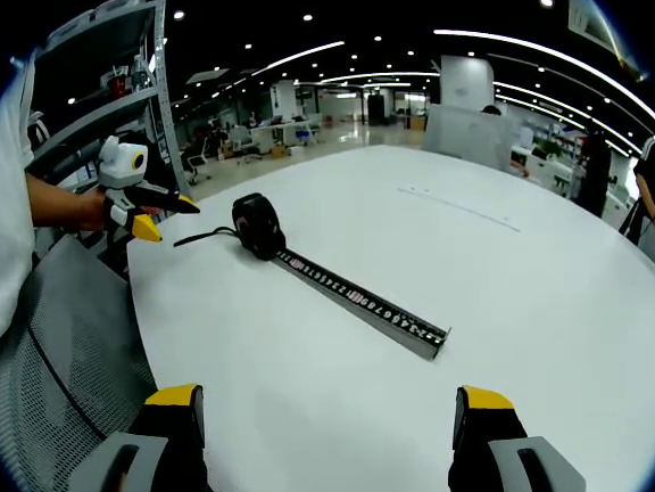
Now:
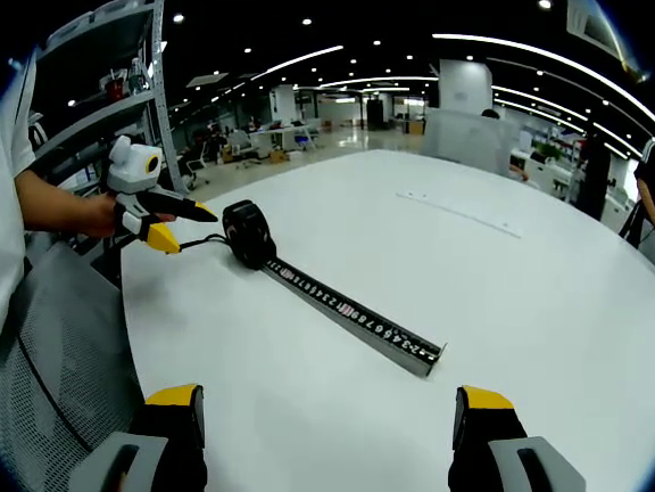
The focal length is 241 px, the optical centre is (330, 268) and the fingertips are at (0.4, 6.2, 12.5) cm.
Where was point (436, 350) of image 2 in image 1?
[442, 334]
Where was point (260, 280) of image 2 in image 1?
[271, 271]
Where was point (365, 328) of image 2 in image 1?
[374, 314]
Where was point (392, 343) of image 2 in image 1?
[400, 327]
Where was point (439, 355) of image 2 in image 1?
[445, 339]
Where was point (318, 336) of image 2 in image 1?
[326, 325]
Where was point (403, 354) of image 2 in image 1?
[410, 338]
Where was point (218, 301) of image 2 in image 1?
[226, 292]
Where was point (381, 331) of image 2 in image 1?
[389, 317]
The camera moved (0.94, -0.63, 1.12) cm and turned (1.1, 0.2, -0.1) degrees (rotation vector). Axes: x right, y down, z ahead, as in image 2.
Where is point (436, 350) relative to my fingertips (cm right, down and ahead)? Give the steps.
Same point in image 1: (442, 334)
Lens distortion: too large to triangulate
Estimated depth ≈ 18.6 cm
Right of the camera ≈ 9.1 cm
Down from the camera ≈ 7.1 cm
From the fingertips = (right, down, depth) - fingertips = (9.1, 7.1, 18.6) - (0.4, 6.2, 12.5) = (8.7, 0.9, 6.1) cm
Between the fingers? no
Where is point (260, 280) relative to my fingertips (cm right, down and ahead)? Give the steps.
Same point in image 1: (271, 271)
Lens distortion: small
With the camera's turn undone = (271, 271) rotated by (-1.1, -0.2, 0.1) degrees = (270, 276)
Shift in x = 270 - 260 = 10 px
Pixels from centre = 270 - 330 = -60 px
Depth = (focal length · move right - pixels from centre · move ahead) / shift = (241 · 0.94 - (-60) · 1.12) / 10 = (226.54 - (-67.2)) / 10 = 293.74 / 10 = 29.4 cm
Right of the camera ≈ -8.8 cm
Down from the camera ≈ 1.5 cm
From the fingertips = (right, down, depth) - fingertips = (-8.8, 1.5, 29.4) - (0.4, 6.2, 12.5) = (-9.2, -4.7, 16.9) cm
Between the fingers? no
